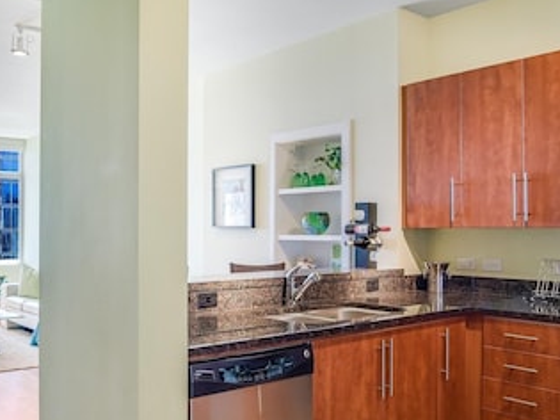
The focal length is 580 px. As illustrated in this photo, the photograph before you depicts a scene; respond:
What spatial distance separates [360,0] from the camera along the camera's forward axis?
388 centimetres

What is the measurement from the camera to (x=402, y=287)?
3.81 metres

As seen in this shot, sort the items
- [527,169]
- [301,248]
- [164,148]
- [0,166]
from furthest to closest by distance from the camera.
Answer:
[0,166], [301,248], [527,169], [164,148]

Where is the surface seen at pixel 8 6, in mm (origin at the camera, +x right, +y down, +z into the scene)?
(-1785, -1340, 3633)

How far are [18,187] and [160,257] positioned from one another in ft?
26.7

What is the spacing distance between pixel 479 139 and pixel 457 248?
31.8 inches

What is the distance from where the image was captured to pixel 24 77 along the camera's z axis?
17.4ft

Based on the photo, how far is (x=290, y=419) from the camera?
7.34ft

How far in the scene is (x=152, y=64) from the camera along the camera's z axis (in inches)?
73.5

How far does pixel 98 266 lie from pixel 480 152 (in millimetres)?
2512

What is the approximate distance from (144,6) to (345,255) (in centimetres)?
262

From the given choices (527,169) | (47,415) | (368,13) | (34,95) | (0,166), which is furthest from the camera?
(0,166)

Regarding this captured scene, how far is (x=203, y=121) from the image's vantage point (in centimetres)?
566

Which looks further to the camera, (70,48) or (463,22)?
(463,22)

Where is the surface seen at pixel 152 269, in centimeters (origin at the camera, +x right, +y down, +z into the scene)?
(-42, 19, 184)

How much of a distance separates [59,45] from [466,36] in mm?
2779

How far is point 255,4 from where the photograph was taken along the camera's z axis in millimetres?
3906

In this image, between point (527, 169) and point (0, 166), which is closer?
point (527, 169)

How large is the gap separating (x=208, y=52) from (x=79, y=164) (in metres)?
3.02

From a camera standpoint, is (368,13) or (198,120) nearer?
(368,13)

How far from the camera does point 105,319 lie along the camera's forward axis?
1.94 metres

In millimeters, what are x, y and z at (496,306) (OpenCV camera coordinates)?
(1113, 511, 3238)

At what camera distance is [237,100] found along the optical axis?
207 inches
